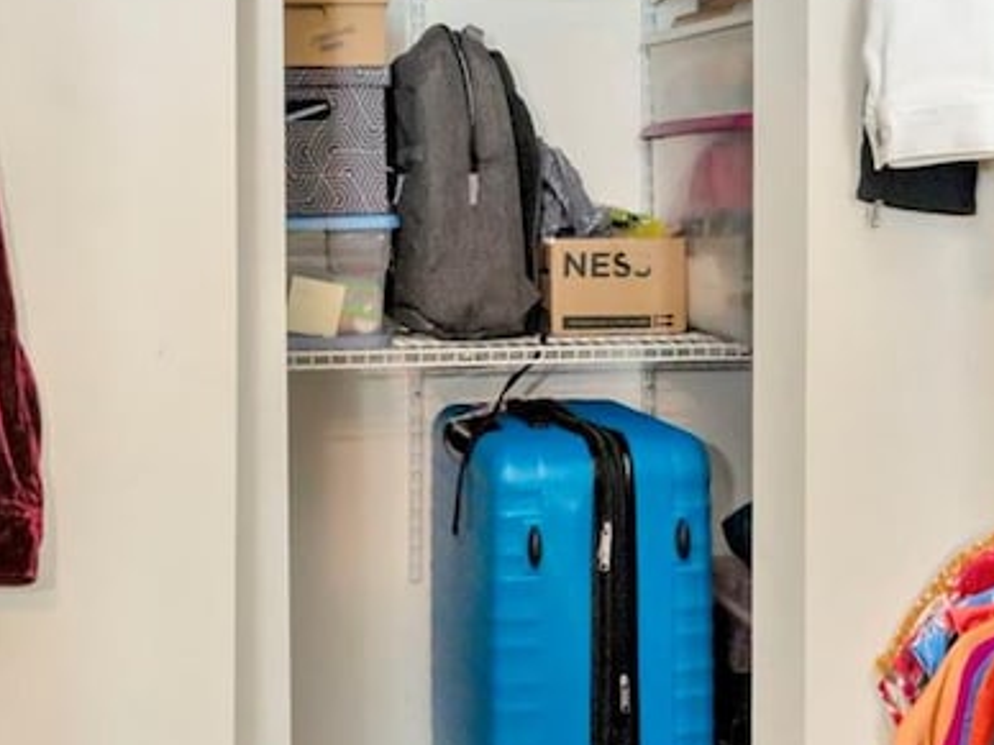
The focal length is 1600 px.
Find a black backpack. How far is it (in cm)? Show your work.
Location: (462, 190)
Edges: (449, 26), (475, 339)
Size in pixels = sqrt((475 - 449)^2 + (339 - 26)^2) = 314 px
True size ≈ 42.4 cm
Distance = focal length * true size / size in pixels = 1600 * 42.4 / 314 = 216.1 cm
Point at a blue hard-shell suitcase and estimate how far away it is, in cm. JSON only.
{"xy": [575, 674], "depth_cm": 216.3}
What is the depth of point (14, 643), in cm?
146.4
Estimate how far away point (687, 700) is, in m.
2.204
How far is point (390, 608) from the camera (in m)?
2.527
